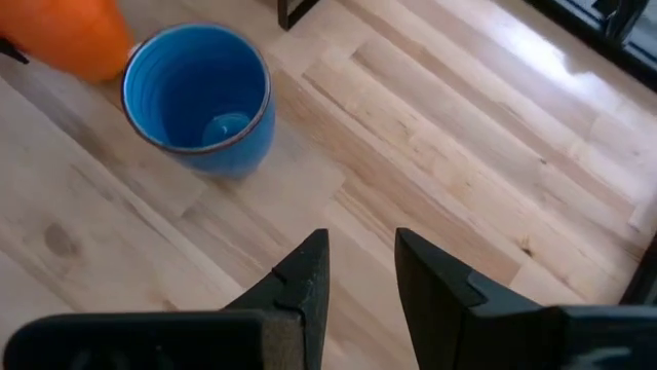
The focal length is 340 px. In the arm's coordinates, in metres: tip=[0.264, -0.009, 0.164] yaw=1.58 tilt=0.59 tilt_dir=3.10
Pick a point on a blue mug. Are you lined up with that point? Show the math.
Blue mug: at (197, 98)
Where the gripper would land: (340, 256)
Gap right in the picture ~ -0.114 m
Gap up in the picture ~ 0.119 m
Picture right, in the arm's axes = (cos(yaw), sin(yaw)) = (cos(1.58), sin(1.58)) = (-0.009, 1.000)
Picture up, in the arm's axes = (-sin(yaw), cos(yaw)) = (-1.000, -0.009)
Move = gap right * picture right + gap up * picture up = -0.114 * (-0.009, 1.000) + 0.119 * (-1.000, -0.009) = (-0.118, -0.115) m
Target = tip + move = (0.264, -0.009) + (-0.118, -0.115) = (0.146, -0.124) m
Length of the move = sqrt((-0.118)**2 + (-0.115)**2) = 0.165 m
Lined up (within 0.02 m)? 0.165 >= 0.02, so no
